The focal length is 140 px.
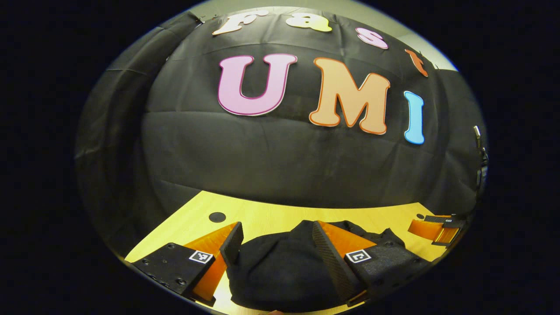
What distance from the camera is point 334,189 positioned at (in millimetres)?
482

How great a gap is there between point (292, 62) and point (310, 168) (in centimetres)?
44.2

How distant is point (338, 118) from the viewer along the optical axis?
1.382ft

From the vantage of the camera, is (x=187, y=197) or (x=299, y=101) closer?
(x=299, y=101)

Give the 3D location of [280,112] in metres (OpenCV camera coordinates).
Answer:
(0.002, -0.172, 0.428)

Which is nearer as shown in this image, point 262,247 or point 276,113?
point 262,247

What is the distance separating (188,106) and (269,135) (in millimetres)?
359

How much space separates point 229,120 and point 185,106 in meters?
0.226

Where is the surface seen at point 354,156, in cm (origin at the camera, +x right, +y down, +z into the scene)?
(27.2, -1.0, 45.2)

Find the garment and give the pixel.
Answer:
(280, 271)

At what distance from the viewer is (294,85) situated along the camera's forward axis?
1.323 ft

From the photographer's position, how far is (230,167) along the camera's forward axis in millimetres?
473

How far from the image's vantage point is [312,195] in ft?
1.615

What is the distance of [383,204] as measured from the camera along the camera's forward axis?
0.497 metres

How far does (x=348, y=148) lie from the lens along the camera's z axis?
446mm

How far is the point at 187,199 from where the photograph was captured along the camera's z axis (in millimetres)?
500

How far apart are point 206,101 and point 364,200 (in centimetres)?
78.0
